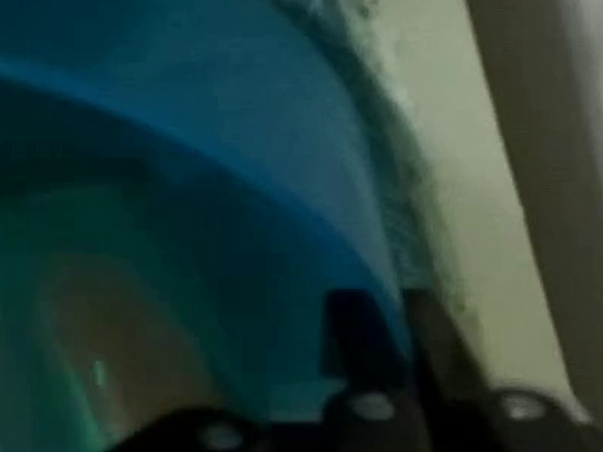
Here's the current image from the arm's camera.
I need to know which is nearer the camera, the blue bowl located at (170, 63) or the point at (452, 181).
blue bowl located at (170, 63)
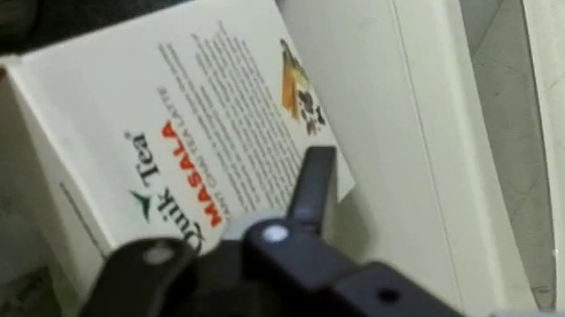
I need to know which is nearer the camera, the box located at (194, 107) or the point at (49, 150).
point at (49, 150)
